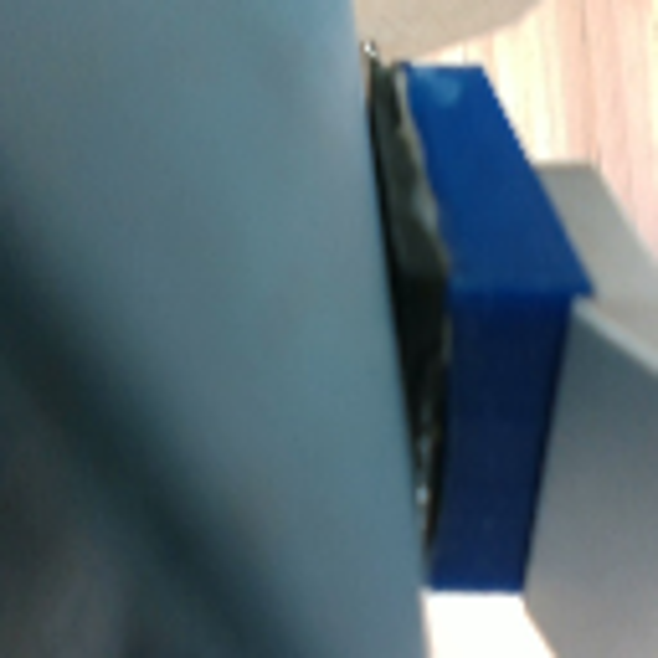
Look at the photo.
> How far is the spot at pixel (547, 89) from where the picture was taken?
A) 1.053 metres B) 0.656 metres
B
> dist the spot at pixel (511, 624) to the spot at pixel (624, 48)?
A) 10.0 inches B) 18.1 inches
B
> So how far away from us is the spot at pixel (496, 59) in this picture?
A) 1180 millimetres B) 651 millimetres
B
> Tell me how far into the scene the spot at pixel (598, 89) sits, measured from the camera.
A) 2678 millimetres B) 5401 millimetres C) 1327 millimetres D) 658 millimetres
D
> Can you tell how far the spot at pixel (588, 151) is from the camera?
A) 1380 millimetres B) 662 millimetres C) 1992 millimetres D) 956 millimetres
B
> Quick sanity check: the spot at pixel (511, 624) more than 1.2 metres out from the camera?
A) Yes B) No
B
